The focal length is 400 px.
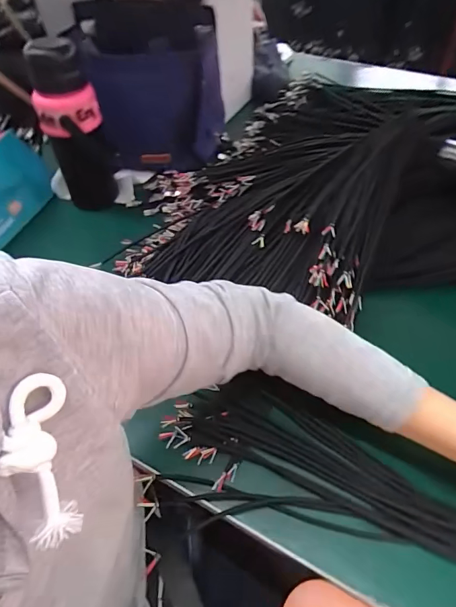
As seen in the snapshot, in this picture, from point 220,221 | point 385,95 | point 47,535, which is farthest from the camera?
point 385,95

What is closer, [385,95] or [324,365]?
[324,365]

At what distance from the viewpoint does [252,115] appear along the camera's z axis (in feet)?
2.693

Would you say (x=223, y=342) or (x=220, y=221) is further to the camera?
(x=220, y=221)

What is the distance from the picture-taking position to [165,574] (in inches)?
14.90

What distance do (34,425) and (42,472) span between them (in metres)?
0.022

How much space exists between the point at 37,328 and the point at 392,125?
0.518 meters

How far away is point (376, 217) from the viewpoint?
0.491 metres

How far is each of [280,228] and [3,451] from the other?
0.394 m

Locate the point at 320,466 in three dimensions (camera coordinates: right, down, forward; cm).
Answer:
(8.7, 15.3, 37.6)

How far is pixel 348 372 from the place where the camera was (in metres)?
0.340

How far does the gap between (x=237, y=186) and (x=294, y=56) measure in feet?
2.073

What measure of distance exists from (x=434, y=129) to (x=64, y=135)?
0.504 m

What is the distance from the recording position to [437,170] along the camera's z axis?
505 millimetres

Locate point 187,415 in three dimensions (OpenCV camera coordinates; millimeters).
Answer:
(-39, 111, 392)

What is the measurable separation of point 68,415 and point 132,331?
0.205ft

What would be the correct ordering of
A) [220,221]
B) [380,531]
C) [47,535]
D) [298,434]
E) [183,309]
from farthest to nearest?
[220,221] > [298,434] > [380,531] > [183,309] > [47,535]

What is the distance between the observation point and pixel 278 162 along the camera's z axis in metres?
0.611

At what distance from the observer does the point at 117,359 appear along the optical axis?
0.240m

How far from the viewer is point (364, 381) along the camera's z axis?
337 mm

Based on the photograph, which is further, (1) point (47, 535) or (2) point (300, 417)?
(2) point (300, 417)

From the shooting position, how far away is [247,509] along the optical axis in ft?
1.166

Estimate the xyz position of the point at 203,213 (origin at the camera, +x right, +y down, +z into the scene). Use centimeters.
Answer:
(-3.4, -12.5, 55.6)
